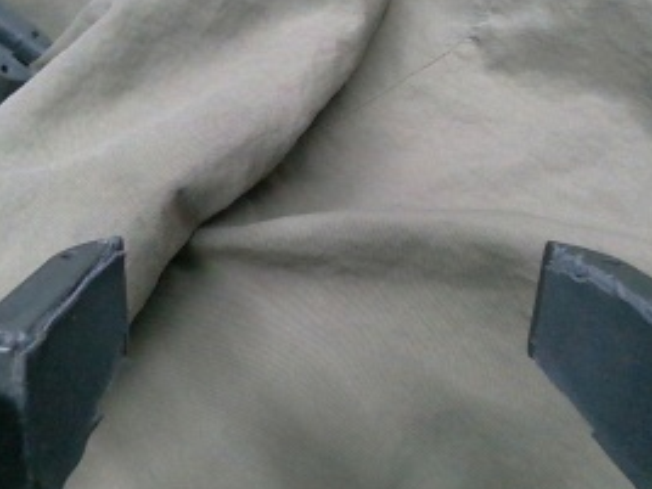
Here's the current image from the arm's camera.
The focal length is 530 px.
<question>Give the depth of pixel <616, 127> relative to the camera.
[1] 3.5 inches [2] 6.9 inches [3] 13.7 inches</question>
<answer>[2]</answer>
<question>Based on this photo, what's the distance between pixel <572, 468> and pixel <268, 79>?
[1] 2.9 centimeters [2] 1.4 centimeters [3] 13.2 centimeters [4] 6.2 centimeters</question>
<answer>[3]</answer>
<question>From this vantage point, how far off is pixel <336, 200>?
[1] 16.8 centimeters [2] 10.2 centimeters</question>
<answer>[1]</answer>
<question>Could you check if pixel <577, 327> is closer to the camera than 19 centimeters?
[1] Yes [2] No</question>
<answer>[1]</answer>
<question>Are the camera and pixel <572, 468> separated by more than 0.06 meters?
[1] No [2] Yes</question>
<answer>[2]</answer>
